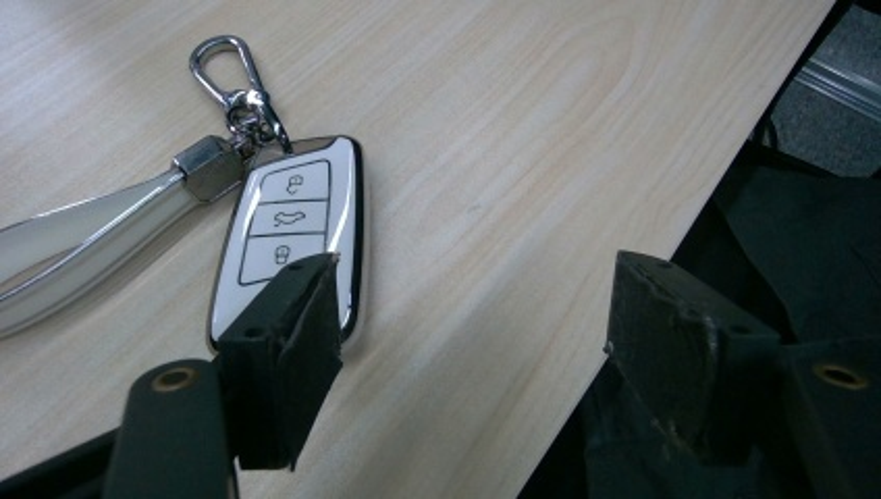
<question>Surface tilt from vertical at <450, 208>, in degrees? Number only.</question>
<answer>90</answer>
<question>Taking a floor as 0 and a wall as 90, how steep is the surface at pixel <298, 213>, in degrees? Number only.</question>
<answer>4</answer>
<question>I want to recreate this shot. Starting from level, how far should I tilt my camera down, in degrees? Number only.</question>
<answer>67</answer>
